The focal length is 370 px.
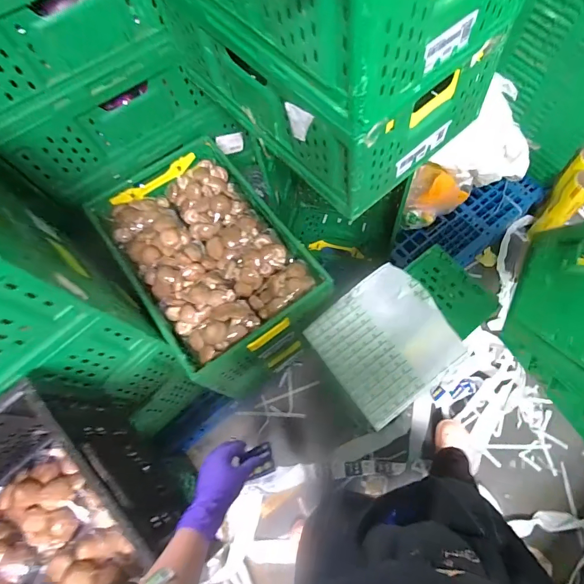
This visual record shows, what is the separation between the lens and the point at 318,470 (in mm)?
1180

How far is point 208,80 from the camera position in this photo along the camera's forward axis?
33.40 inches

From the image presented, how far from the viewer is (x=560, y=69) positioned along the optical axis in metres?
1.019

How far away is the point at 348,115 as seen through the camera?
51.4cm

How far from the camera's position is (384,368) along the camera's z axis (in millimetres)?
746

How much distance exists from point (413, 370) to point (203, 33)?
0.760 meters

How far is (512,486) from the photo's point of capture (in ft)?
3.438

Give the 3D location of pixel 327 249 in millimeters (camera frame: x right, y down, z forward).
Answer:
(141, -150, 1344)

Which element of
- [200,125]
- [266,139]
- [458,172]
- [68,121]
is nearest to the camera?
[266,139]

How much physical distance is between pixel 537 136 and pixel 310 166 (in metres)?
0.969

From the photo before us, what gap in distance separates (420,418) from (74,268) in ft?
3.371

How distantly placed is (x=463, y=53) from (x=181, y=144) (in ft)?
2.575

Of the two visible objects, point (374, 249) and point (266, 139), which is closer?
point (266, 139)

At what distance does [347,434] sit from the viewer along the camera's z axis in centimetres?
116.7

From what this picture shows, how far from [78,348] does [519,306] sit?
2.525ft

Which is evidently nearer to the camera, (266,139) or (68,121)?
(266,139)

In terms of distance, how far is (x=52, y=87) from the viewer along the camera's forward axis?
0.849m

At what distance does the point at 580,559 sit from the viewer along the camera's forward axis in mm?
908

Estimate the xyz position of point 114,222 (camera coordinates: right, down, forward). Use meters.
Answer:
(-0.463, -0.184, 1.075)

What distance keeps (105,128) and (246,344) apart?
62.7cm

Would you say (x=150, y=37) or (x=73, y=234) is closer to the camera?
(x=150, y=37)

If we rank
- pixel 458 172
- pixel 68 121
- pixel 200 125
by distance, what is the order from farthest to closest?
pixel 458 172, pixel 200 125, pixel 68 121

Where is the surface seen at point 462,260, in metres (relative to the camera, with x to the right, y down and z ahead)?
(0.647, -0.116, 1.320)
